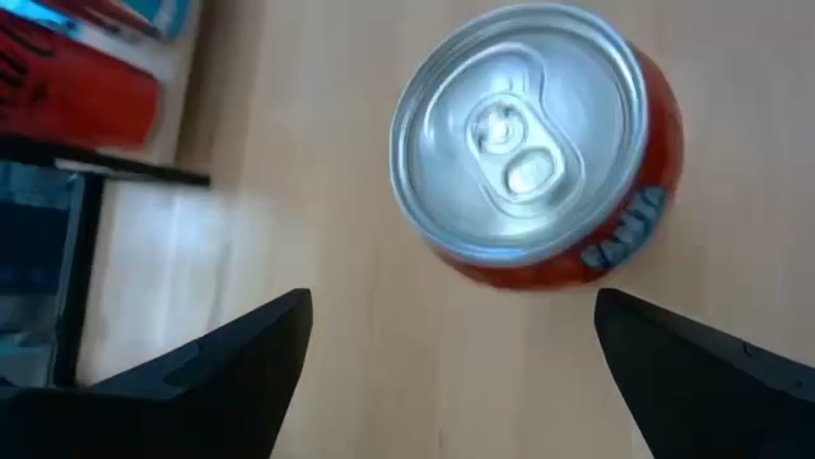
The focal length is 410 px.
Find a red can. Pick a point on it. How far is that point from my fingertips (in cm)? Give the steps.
Where the fingertips would meet: at (449, 306), depth ≈ 11.0 cm
Red can: at (78, 97), depth ≈ 26.3 cm
Ahead = object depth - fingertip depth = 26.3 - 11.0 = 15.3 cm
Right of the fingertips ≈ -22.5 cm
Down from the fingertips ≈ -10.7 cm
Distance = sqrt(ahead^2 + right^2 + down^2) = sqrt(15.3^2 + (-22.5)^2 + (-10.7)^2) = 29.2 cm
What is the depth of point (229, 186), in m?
0.34
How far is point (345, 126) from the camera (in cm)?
27.6
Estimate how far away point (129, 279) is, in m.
0.41
